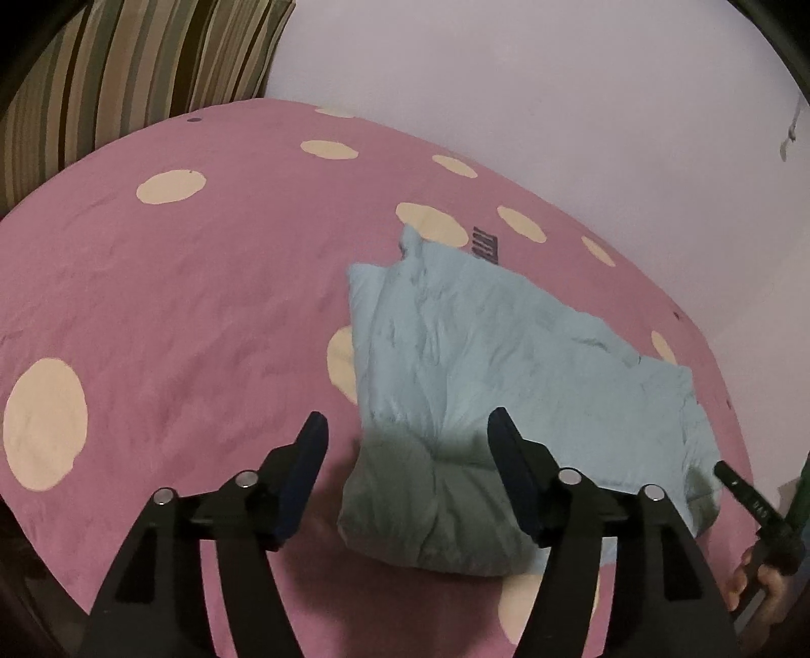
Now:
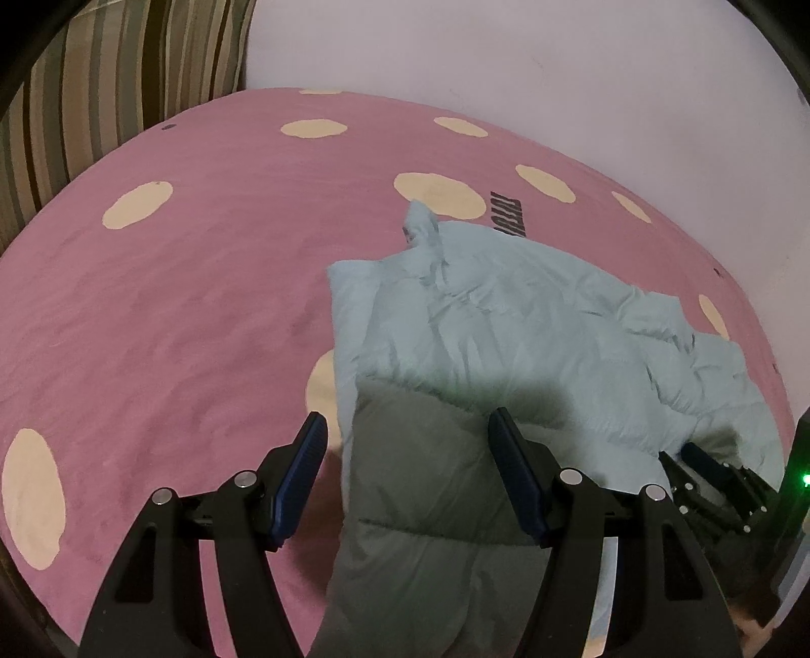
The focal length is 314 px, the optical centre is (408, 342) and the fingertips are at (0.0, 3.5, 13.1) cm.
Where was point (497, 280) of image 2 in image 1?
[480, 298]
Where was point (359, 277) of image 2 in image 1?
[371, 278]
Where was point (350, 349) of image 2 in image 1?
[364, 332]
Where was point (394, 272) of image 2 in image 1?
[397, 275]
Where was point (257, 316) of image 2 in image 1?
[286, 293]
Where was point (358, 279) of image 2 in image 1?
[370, 279]
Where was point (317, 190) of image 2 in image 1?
[332, 204]
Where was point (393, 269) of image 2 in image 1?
[395, 275]
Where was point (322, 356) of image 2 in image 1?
[340, 329]
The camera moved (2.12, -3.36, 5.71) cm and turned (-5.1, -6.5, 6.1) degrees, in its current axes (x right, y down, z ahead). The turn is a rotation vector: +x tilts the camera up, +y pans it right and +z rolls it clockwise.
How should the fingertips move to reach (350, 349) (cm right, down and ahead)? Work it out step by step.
In image 1: (364, 332)
Lens distortion: small
Without the rotation = (364, 332) rotated by (5.1, 6.5, -6.1) degrees = (397, 307)
Shift in x = 397 - 350 = 47 px
Pixels from centre = 397 - 408 = -11 px
Depth = (focal length × move right - pixels from centre × move ahead) / shift = (314 × 2.12 - (-11) × 5.71) / 47 = (665.68 - (-62.81)) / 47 = 728.49 / 47 = 15.5 cm
Right of the camera = (x - centre x) × depth / focal length = (350 - 408) × 15.5 / 314 = -2.9 cm
Down from the camera = (y - centre y) × depth / focal length = (349 - 342) × 15.5 / 314 = 0.3 cm
From the fingertips = (right, down, depth) - fingertips = (-2.9, 0.3, 15.5) - (0.0, 3.5, 13.1) = (-2.9, -3.2, 2.4) cm
Would the fingertips close on that exact spot? no
